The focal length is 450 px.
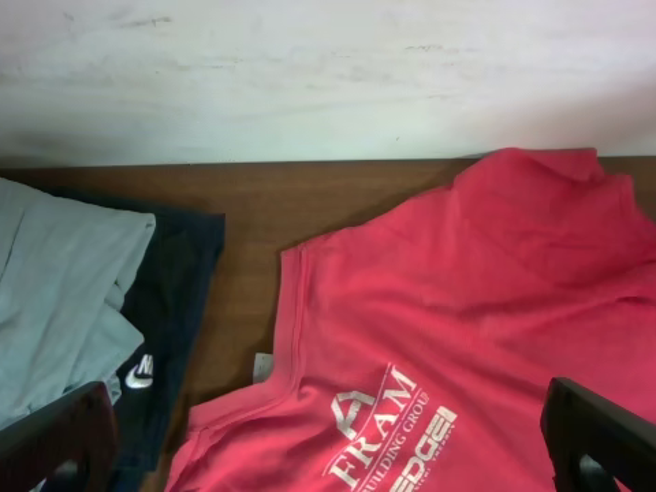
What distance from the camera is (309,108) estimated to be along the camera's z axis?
1.167 ft

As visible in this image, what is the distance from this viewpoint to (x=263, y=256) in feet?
1.319

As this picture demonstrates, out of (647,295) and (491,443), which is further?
(647,295)

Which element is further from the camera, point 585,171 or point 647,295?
point 585,171

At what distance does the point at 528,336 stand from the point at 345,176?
220mm

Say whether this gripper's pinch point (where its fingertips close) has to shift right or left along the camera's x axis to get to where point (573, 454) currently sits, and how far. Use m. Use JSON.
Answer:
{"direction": "right", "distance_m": 0.048}

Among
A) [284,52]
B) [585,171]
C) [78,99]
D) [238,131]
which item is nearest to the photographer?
[284,52]

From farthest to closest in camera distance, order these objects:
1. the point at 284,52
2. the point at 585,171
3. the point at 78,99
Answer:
1. the point at 585,171
2. the point at 78,99
3. the point at 284,52

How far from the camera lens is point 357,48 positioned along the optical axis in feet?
0.965

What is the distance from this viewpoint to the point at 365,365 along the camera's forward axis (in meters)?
0.370

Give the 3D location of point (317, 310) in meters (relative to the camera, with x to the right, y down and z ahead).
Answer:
(-0.009, 0.056, 0.384)

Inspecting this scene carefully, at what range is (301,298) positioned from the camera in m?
0.387

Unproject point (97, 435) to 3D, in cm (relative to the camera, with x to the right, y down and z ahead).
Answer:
(-4.6, 3.8, 8.9)

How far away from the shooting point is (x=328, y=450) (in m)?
0.346

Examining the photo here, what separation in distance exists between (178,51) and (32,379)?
0.233m

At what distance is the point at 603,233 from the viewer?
0.415m

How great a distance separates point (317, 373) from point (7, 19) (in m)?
0.319

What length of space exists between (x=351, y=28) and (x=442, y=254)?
21.2 cm

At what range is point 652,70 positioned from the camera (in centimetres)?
32.4

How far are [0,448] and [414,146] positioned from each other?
398 millimetres

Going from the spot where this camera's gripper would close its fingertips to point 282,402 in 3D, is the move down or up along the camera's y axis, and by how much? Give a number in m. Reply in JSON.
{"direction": "down", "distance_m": 0.092}

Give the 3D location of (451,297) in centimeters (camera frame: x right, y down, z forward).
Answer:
(11.0, 4.5, 39.2)

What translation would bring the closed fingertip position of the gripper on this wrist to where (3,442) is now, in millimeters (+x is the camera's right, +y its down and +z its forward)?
(-49, -4, -28)

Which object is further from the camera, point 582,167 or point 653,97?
point 582,167

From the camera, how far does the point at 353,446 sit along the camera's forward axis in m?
0.348

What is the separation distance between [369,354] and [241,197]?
7.35 inches

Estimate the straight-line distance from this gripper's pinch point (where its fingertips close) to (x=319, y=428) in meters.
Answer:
0.280
